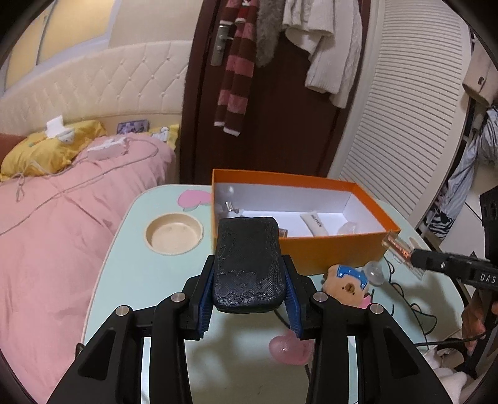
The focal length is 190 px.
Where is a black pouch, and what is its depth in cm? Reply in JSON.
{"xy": [249, 272], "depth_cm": 9.6}
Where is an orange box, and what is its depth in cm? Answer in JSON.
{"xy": [279, 195], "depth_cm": 27.8}
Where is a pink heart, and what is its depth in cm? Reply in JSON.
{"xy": [288, 350], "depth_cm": 13.2}
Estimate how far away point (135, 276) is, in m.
0.169
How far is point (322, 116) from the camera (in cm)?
79.4
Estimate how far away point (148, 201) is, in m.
0.272
